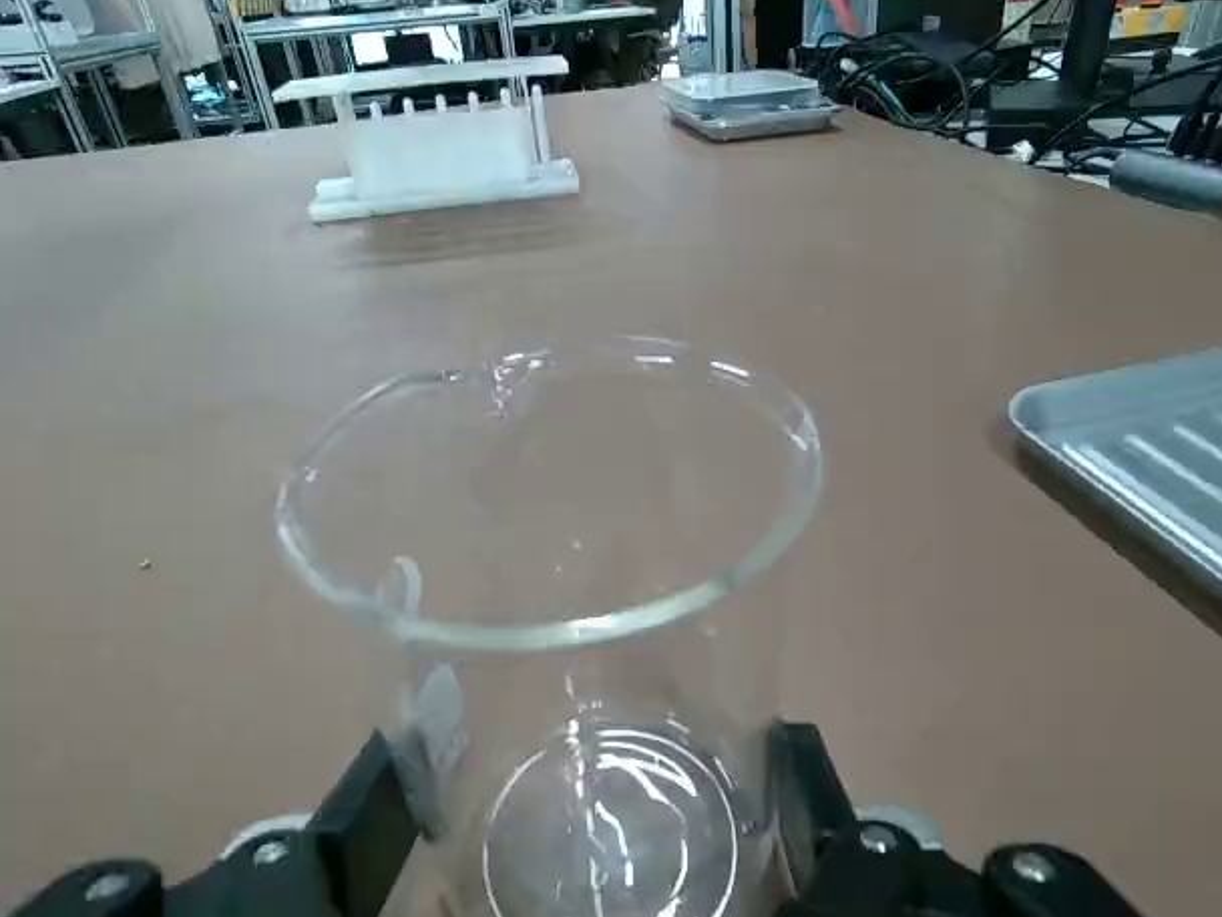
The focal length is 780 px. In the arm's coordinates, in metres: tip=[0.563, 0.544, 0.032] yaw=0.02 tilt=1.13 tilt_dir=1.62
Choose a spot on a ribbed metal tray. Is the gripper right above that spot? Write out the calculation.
Ribbed metal tray: at (1176, 441)
Going straight down, the gripper lands at: (612, 804)
Gap right in the picture ≈ 0.198 m
Gap up in the picture ≈ 0.138 m
Picture right, in the arm's axes = (cos(yaw), sin(yaw)) = (cos(0.02), sin(0.02)) = (1.000, 0.020)
Picture up, in the arm's axes = (-sin(yaw), cos(yaw)) = (-0.020, 1.000)
Move = gap right · picture right + gap up · picture up = 0.198 · (1.000, 0.020) + 0.138 · (-0.020, 1.000) = (0.195, 0.142) m
Goal = tip + move = (0.563, 0.544) + (0.195, 0.142) = (0.758, 0.686) m
Length of the move = √(0.195² + 0.142²) = 0.241 m
Lined up (within 0.02 m)? 0.241 ≥ 0.02, so no
